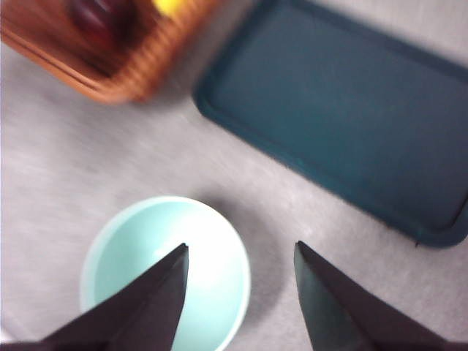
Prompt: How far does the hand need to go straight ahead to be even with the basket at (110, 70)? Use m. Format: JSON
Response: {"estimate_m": 0.260}

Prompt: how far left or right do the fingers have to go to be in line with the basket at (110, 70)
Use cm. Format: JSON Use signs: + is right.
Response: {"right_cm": -13.7}

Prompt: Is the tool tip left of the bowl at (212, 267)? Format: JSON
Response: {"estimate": false}

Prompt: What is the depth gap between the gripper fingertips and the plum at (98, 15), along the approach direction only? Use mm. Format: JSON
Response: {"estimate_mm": 245}

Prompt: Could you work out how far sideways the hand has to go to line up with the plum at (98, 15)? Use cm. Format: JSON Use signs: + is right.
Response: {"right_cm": -13.5}

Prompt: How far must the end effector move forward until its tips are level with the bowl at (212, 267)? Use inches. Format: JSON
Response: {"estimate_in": 5.1}

